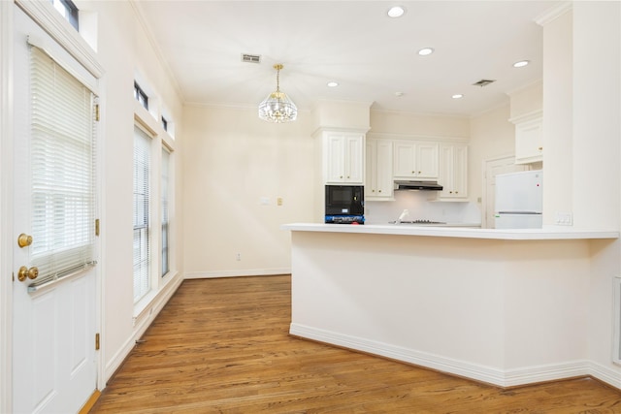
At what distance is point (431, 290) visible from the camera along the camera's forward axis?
89.4 inches

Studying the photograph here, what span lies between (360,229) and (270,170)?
3310 millimetres

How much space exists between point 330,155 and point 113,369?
388cm

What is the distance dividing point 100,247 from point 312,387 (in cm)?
168

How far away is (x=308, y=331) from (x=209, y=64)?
3318 millimetres

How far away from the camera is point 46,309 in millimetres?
1459

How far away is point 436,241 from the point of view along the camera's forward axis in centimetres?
225

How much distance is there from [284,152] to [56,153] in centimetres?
408

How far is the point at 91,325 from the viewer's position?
1887 mm

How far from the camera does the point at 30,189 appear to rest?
1.34 m

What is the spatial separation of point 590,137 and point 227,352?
3.26 meters

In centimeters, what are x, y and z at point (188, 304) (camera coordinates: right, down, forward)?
(-153, 123, 379)

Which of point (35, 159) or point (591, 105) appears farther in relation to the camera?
point (591, 105)

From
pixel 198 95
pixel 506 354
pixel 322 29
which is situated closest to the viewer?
pixel 506 354

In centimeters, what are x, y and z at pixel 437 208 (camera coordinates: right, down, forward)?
(252, 4, 599)

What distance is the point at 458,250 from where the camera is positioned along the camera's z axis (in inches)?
85.1

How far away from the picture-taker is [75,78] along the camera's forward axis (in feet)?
5.45

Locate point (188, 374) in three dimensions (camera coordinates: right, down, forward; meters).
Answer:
(-0.89, 1.22, 2.20)

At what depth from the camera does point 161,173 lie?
3.83 m

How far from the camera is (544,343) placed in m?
2.11

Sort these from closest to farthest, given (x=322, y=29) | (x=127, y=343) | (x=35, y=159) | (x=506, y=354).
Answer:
(x=35, y=159)
(x=506, y=354)
(x=127, y=343)
(x=322, y=29)

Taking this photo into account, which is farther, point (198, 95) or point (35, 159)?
point (198, 95)

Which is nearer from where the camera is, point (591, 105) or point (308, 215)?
point (591, 105)
